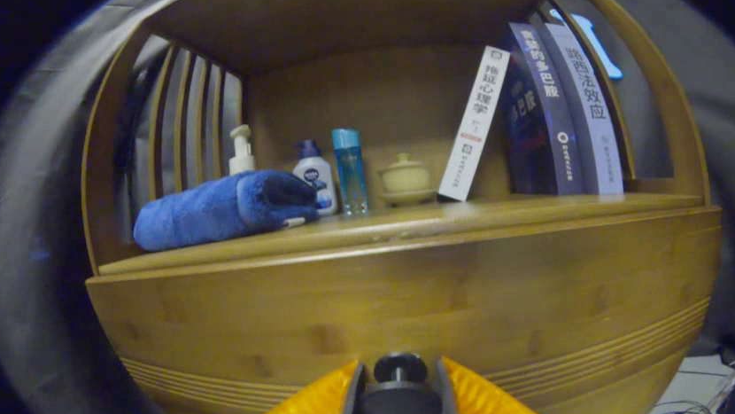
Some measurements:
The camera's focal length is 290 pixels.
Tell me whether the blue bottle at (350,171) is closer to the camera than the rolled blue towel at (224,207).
no
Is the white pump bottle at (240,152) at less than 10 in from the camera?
no
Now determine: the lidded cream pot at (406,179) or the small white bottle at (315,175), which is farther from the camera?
the small white bottle
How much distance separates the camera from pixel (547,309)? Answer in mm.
119 mm
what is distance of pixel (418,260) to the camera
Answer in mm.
129 mm
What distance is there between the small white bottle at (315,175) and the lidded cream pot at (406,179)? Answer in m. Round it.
0.14 m
